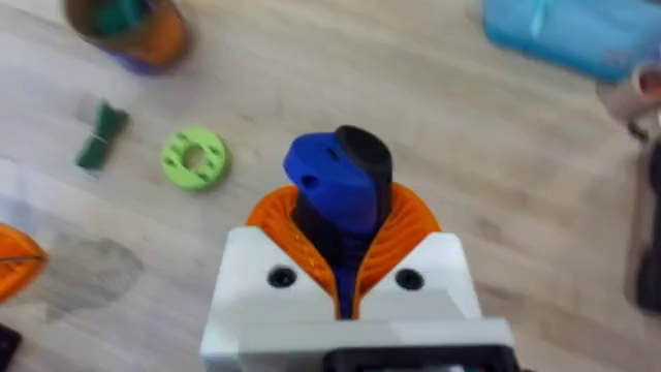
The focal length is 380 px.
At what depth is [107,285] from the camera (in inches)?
20.27

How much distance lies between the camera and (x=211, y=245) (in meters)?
0.529

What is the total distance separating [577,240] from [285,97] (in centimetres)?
47.0

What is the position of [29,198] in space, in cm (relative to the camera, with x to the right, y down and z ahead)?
(-45.7, 2.7, 56.4)

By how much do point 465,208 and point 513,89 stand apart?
21.5cm

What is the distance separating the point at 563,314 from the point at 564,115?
292mm

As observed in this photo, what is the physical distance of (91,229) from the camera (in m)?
0.543

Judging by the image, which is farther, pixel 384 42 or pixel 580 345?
pixel 384 42

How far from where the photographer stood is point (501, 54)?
61.3 cm

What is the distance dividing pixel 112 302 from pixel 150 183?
6.75 inches

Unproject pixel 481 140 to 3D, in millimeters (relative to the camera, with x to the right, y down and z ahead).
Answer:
(220, -61, 566)

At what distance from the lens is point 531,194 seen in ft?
1.750

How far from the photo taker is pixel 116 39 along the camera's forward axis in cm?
51.7

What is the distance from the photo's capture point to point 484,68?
607 millimetres

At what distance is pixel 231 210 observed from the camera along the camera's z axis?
546 millimetres

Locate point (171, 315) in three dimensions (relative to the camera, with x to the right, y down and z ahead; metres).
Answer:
(-0.215, 0.178, 0.497)

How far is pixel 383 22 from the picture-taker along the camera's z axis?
0.647 metres

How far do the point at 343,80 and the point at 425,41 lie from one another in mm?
154

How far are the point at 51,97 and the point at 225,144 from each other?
32.3 cm
